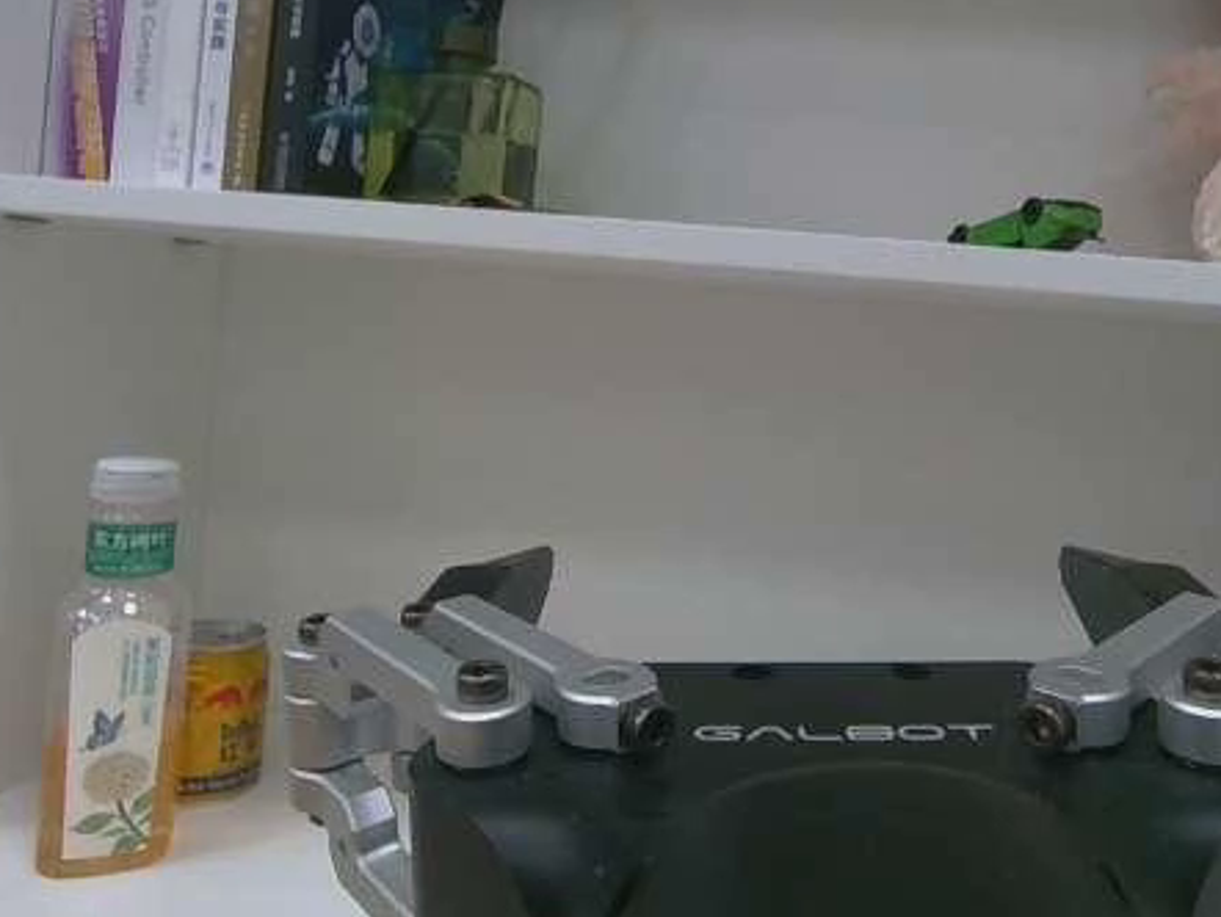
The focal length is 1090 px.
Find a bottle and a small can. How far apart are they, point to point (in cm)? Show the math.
Bottle: pixel (111, 664), depth ≈ 53.5 cm
Small can: pixel (222, 702), depth ≈ 62.2 cm
Difference across the image ≈ 5.2 cm
Depth difference = 62.2 - 53.5 = 8.7 cm
Straight-line distance = √(difference across the image² + depth difference²) = √(5.2² + 8.7²) = 10.1 cm
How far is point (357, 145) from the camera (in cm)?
62.4
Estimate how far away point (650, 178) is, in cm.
74.0
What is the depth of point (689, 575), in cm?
73.2
